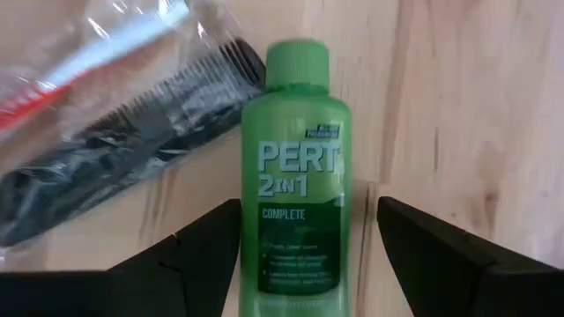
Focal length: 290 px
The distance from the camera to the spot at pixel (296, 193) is 8.5 centimeters.
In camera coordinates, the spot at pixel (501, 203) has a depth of 11.5 centimeters.
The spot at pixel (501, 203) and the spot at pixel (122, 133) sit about 15.4 centimeters from each other.
